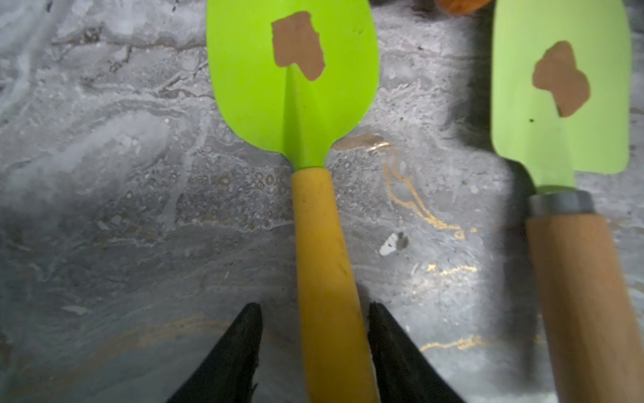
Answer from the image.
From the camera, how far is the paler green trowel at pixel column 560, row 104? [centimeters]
9.9
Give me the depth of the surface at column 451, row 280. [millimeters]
100
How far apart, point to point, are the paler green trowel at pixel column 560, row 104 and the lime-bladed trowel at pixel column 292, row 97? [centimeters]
11.8
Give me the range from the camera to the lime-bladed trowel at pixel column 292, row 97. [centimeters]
10.0
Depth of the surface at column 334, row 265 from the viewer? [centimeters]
8.0
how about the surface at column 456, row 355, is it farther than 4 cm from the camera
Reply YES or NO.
YES.
